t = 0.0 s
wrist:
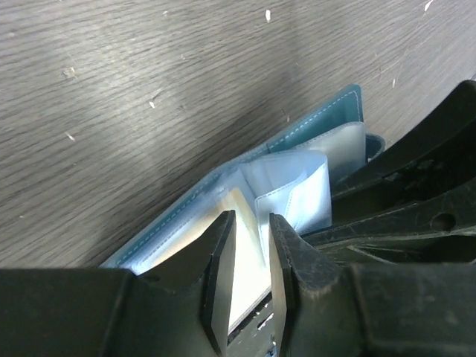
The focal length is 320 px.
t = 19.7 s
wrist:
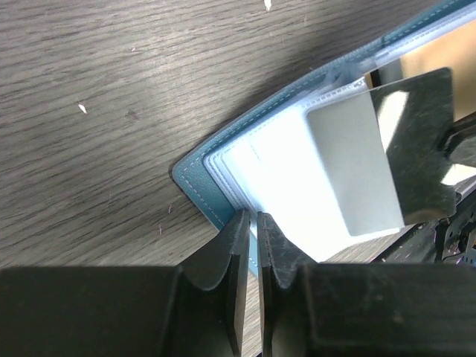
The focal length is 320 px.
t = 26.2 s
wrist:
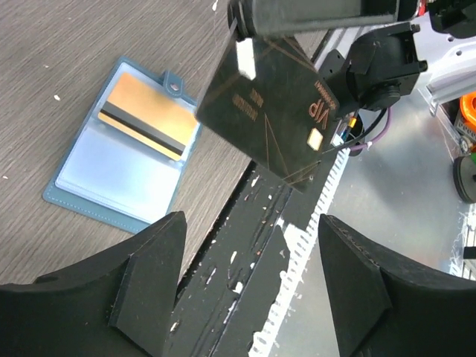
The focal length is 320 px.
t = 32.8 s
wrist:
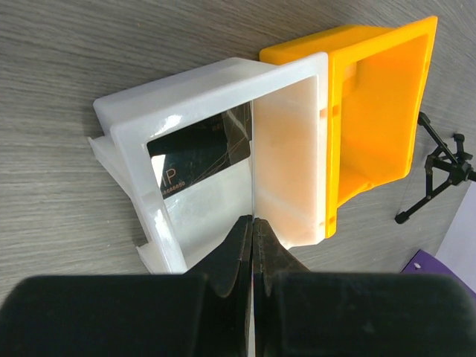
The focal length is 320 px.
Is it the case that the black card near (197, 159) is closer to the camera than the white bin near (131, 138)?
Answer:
nope
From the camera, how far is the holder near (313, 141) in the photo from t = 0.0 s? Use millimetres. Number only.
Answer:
166
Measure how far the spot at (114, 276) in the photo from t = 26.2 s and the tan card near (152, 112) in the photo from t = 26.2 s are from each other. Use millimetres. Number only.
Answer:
267
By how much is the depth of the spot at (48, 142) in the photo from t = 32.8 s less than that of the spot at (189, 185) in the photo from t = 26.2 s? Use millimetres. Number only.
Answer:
163
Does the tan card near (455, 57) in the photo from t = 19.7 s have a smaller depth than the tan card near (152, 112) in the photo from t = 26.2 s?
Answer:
yep
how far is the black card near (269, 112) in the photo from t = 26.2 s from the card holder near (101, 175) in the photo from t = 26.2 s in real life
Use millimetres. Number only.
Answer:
210
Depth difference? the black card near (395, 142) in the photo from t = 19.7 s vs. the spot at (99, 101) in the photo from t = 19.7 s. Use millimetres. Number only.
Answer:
26
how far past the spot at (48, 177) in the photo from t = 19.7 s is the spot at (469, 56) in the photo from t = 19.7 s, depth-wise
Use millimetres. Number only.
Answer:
23
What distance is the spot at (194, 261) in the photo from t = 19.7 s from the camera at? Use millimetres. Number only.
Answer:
88
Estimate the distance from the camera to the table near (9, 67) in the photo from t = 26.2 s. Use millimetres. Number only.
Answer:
278
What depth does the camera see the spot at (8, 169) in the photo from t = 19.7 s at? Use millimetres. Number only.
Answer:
99
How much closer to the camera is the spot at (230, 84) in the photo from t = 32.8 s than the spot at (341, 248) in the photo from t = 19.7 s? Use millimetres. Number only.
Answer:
25
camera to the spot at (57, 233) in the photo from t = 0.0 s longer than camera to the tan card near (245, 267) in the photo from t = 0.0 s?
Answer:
nope
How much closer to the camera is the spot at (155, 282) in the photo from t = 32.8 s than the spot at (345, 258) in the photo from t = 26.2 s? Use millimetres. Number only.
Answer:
69
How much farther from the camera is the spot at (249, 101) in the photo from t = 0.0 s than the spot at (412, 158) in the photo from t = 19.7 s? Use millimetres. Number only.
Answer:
42
